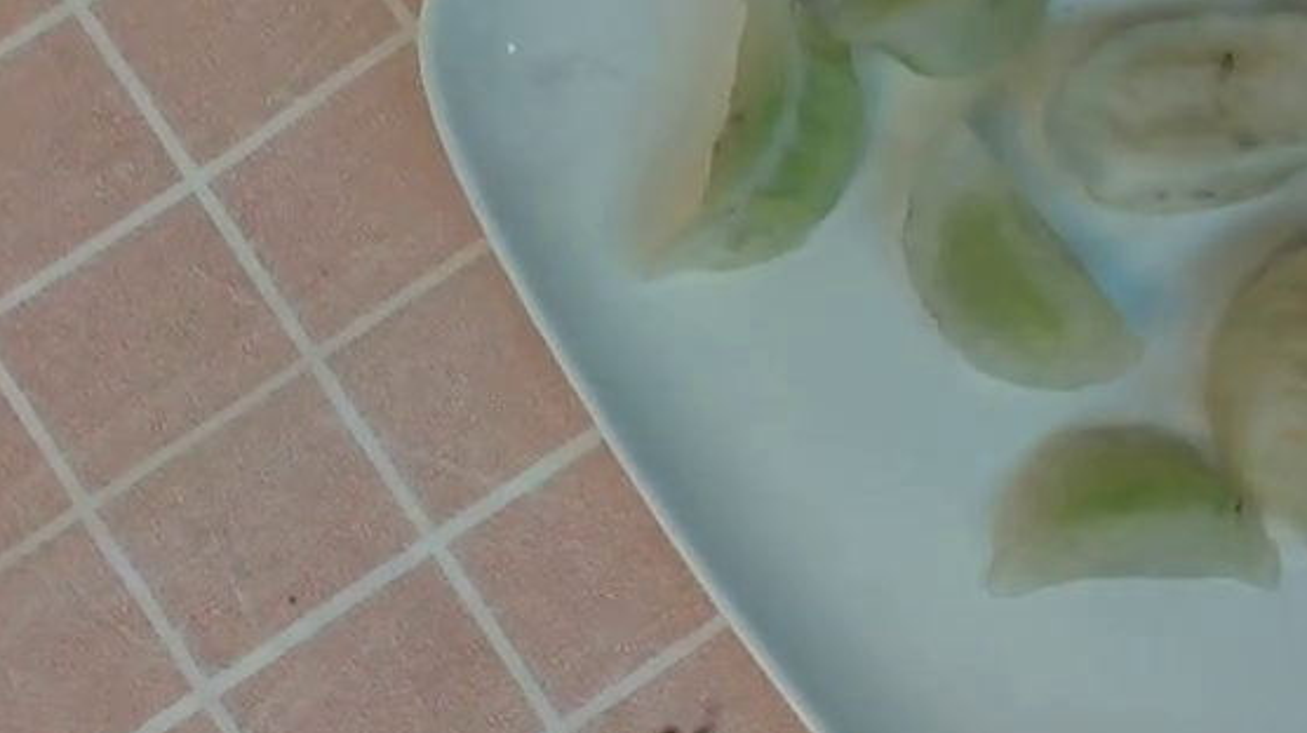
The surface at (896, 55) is 24 mm above the work surface.
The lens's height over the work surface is 370 mm.
